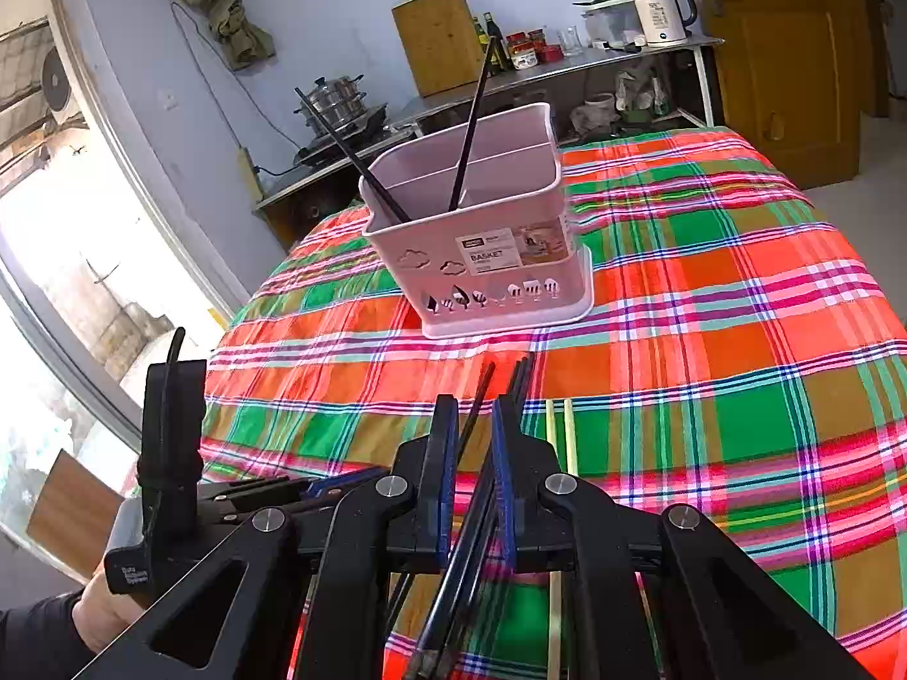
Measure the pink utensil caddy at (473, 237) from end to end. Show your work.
Actual size ≈ 17.2 cm
Opposite edges: (444, 130), (500, 332)
Apparent size = √((500 − 444)² + (332 − 130)²) = 210 px
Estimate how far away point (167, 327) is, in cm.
289.0
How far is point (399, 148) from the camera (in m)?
0.322
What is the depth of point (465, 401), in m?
0.271
